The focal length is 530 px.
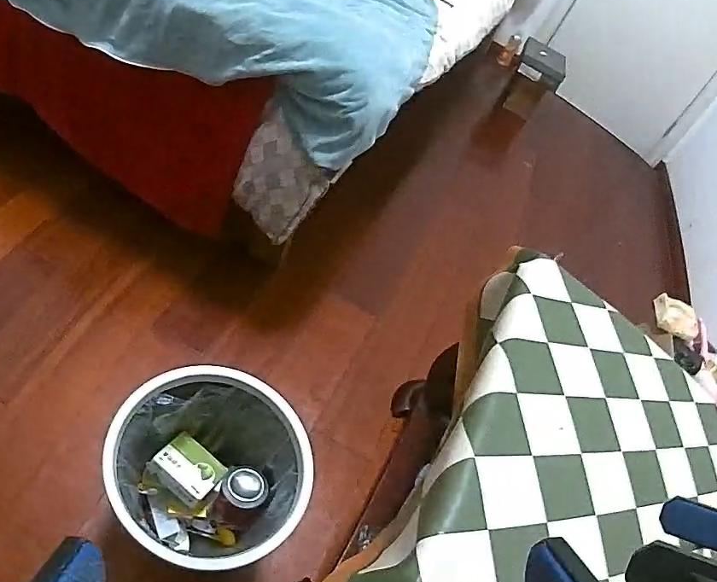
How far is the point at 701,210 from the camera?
1875mm

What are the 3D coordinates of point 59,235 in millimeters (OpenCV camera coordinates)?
(-616, -139, 968)

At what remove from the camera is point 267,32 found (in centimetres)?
68.7

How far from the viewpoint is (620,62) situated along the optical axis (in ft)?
7.412

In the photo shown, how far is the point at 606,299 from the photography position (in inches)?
59.86

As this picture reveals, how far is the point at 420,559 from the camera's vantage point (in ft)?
1.341

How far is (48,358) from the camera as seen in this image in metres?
0.806

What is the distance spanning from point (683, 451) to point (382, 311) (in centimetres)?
68.6

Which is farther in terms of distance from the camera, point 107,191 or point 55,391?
point 107,191

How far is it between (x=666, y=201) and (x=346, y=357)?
2.034m

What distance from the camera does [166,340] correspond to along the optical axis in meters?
0.914

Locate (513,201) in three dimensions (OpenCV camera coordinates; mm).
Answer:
(497, -299, 1630)

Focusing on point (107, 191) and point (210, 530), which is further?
point (107, 191)

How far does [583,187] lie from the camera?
6.378 ft

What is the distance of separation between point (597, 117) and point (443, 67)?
188.0cm

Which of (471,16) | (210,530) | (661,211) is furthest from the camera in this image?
(661,211)

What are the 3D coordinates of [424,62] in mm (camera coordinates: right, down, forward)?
(122, -411, 871)

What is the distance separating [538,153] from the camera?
6.401 ft

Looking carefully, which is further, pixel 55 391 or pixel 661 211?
pixel 661 211

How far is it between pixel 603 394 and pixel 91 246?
3.160 feet

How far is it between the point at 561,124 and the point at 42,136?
2.120 m

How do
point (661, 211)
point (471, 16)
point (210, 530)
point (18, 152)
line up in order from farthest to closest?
point (661, 211)
point (471, 16)
point (18, 152)
point (210, 530)

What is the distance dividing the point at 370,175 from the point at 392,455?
825 mm
